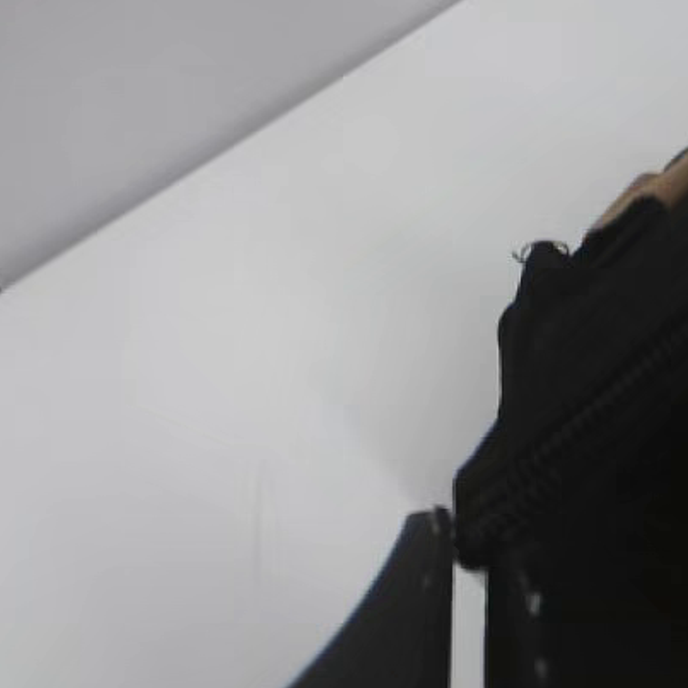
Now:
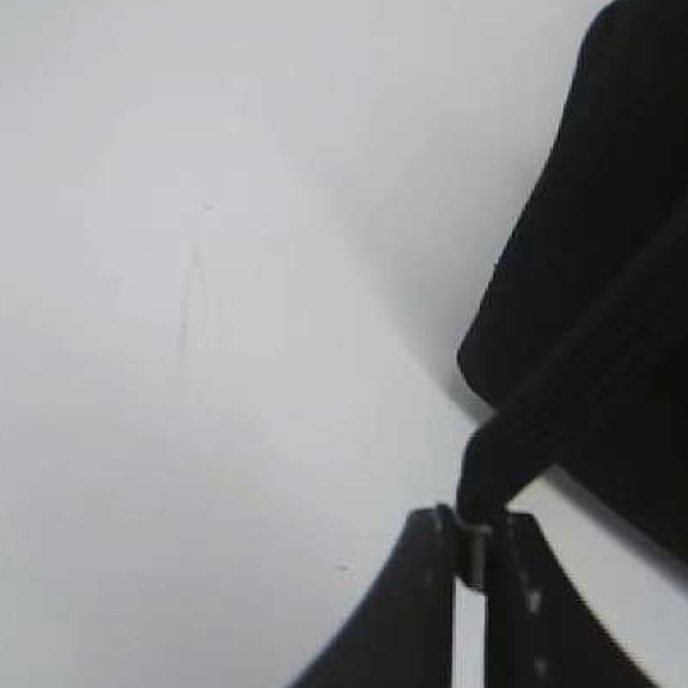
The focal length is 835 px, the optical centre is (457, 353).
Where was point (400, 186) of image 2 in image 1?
[416, 393]
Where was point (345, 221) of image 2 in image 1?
[370, 433]
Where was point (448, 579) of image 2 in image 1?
on the gripper
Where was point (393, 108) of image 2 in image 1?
[401, 322]
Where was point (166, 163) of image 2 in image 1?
[206, 406]
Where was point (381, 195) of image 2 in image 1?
[400, 404]
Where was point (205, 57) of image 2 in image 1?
[233, 305]
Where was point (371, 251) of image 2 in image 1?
[396, 459]
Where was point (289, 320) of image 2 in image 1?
[327, 537]
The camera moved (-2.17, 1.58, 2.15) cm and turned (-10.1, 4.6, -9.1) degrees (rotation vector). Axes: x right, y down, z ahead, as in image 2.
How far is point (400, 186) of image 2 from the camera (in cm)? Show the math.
Match in image 1: (416, 393)
Lens distortion: small
Corrected for the turn = (416, 393) rotated by (10.1, -4.6, 9.1) degrees = (354, 233)
Parallax in y = 233 − 186 = 47 px
Pixels from centre = 233 − 353 = -120 px
Depth = (focal length × move down − pixels from centre × move ahead) / parallax = (835 × 1.58 − (-120) × 2.15) / 47 = (1319.3 − (-258)) / 47 = 1577.3 / 47 = 33.6 cm
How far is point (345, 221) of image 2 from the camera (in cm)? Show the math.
Match in image 1: (370, 433)
Lens distortion: small
Corrected for the turn = (370, 433) rotated by (10.1, -4.6, 9.1) degrees = (302, 266)
Parallax in y = 266 − 221 = 45 px
Pixels from centre = 266 − 353 = -87 px
Depth = (focal length × move down − pixels from centre × move ahead) / parallax = (835 × 1.58 − (-87) × 2.15) / 45 = (1319.3 − (-187.05)) / 45 = 1506.35 / 45 = 33.5 cm
